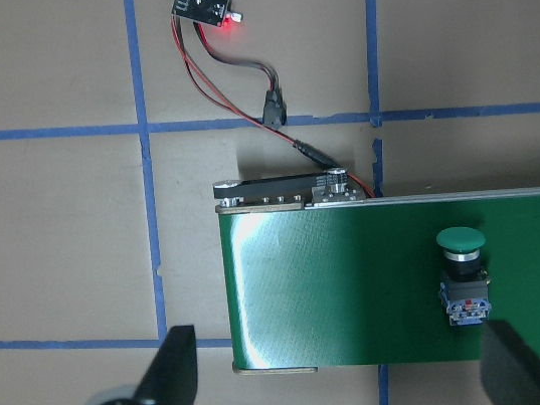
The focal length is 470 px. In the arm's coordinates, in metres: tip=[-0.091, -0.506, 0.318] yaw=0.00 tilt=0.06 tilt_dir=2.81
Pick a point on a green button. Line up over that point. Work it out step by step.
Green button: pixel (458, 239)
Going straight down, the gripper lands at: (330, 203)
Gap right in the image ≈ 0.108 m
Gap up in the image ≈ -0.031 m
Image right, in the arm's axes = (cos(yaw), sin(yaw)) = (cos(0.00), sin(0.00)) = (1.000, 0.000)
Image up, in the arm's axes = (-sin(yaw), cos(yaw)) = (0.000, 1.000)
Move = gap right × image right + gap up × image up = 0.108 × (1.000, 0.000) + (-0.031) × (0.000, 1.000) = (0.108, -0.031) m
Target = tip + move = (-0.091, -0.506) + (0.108, -0.031) = (0.017, -0.537) m
Distance to move = √(0.108² + (-0.031)²) = 0.112 m
Lined up to begin with (within 0.02 m)? 0.112 ≥ 0.02, so no
